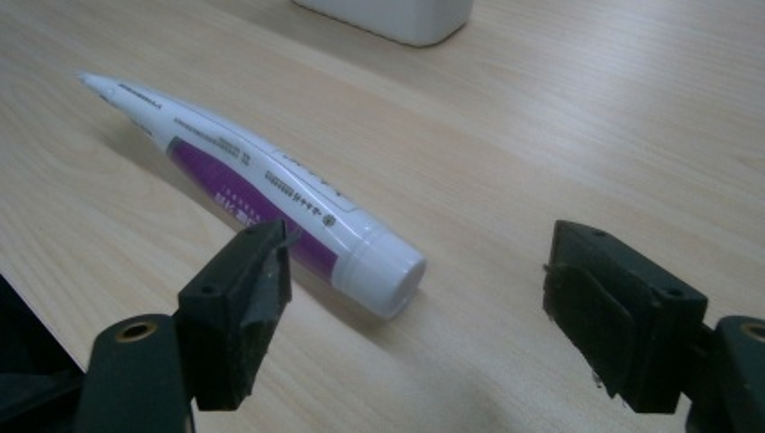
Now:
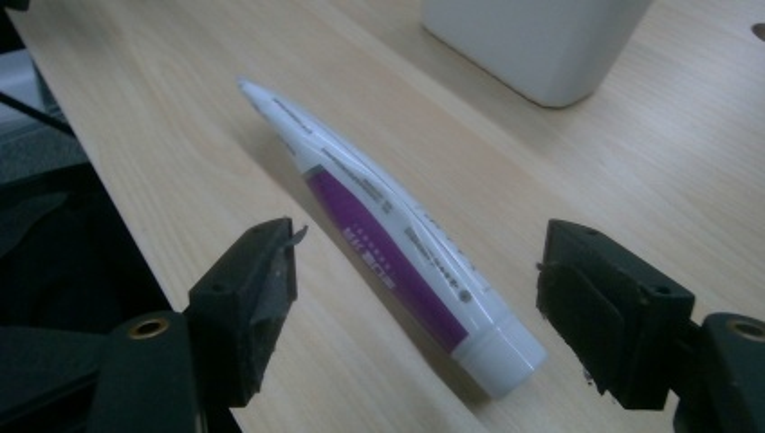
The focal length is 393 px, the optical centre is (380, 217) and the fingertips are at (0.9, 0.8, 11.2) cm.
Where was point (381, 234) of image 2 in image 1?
[247, 188]
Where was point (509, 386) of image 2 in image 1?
[389, 297]
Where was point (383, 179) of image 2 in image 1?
[238, 133]
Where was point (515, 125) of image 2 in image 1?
[391, 69]
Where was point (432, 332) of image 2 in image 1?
[311, 269]
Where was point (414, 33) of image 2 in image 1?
[284, 9]
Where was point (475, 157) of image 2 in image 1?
[353, 106]
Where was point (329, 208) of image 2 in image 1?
[196, 179]
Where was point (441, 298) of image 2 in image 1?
[307, 230]
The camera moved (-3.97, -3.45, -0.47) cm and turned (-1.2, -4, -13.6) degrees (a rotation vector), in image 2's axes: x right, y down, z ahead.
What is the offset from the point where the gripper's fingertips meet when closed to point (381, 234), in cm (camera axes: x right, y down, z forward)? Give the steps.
Same point in image 1: (247, 188)
Lens distortion: small
Without the rotation = (247, 188) rotated by (1.2, 4, 13.6) degrees = (288, 154)
Disparity in x = 288 - 381 = -93 px
Pixels from centre = 288 - 380 = -92 px
Depth = (focal length · move right - pixels from centre · move ahead) / disparity = (393 · (-3.97) - (-92) · (-0.47)) / (-93) = (-1560.21 - 43.24) / (-93) = -1603.45 / (-93) = 17.2 cm
Right of the camera = (x - centre x) · depth / focal length = (381 - 380) · 17.2 / 393 = 0.0 cm
Down from the camera = (y - centre y) · depth / focal length = (234 - 217) · 17.2 / 393 = 0.7 cm
Offset = (right, down, depth) - fingertips = (0.0, 0.7, 17.2) - (0.9, 0.8, 11.2) = (-0.9, -0.1, 6.0) cm
Would closing now pinch that exact spot? no
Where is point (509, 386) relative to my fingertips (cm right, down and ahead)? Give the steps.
Same point in image 1: (389, 297)
Lens distortion: small
Without the rotation = (389, 297) rotated by (1.2, 4, 13.6) degrees = (398, 292)
Disparity in x = 398 - 509 = -111 px
Pixels from centre = 398 - 380 = 18 px
Depth = (focal length · move right - pixels from centre · move ahead) / disparity = (393 · (-3.97) - 18 · (-0.47)) / (-111) = (-1560.21 - (-8.46)) / (-111) = -1551.75 / (-111) = 14.0 cm
Right of the camera = (x - centre x) · depth / focal length = (509 - 380) · 14.0 / 393 = 4.6 cm
Down from the camera = (y - centre y) · depth / focal length = (386 - 217) · 14.0 / 393 = 6.0 cm
Offset = (right, down, depth) - fingertips = (4.6, 6.0, 14.0) - (0.9, 0.8, 11.2) = (3.7, 5.2, 2.8) cm
Would closing now pinch that exact spot? no
